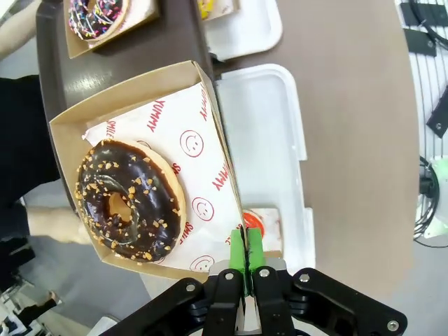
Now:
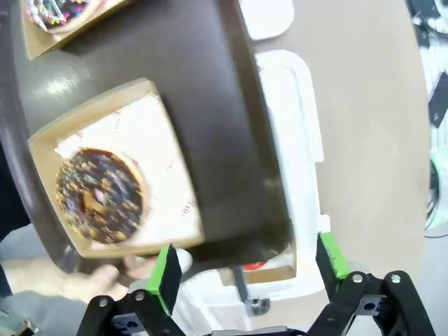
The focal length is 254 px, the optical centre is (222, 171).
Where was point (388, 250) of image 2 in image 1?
[374, 250]
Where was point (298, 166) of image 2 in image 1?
[285, 163]
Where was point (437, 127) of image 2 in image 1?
[440, 136]
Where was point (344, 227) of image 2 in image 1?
[328, 222]
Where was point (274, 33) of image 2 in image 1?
[265, 50]
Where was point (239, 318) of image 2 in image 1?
hidden
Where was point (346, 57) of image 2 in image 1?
[333, 69]
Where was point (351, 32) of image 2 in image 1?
[340, 45]
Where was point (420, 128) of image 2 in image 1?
[408, 136]
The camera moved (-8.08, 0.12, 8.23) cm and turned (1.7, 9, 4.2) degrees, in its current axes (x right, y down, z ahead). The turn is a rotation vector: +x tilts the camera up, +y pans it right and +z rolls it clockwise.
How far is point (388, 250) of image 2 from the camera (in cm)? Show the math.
Same point in image 1: (374, 250)
Lens distortion: too large to triangulate
Estimated depth ≈ 44.4 cm
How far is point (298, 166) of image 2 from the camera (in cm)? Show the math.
Same point in image 1: (285, 163)
Lens distortion: small
Without the rotation = (285, 163) rotated by (-1.7, -9, -4.2) degrees = (243, 168)
Shift in x = 243 − 298 = -55 px
Pixels from centre = 243 − 222 = 21 px
Depth = (focal length × move right − pixels from centre × move ahead) ÷ shift = (254 × (-8.08) − 21 × 8.23) ÷ (-55) = (-2052.32 − 172.83) ÷ (-55) = -2225.15 ÷ (-55) = 40.5 cm
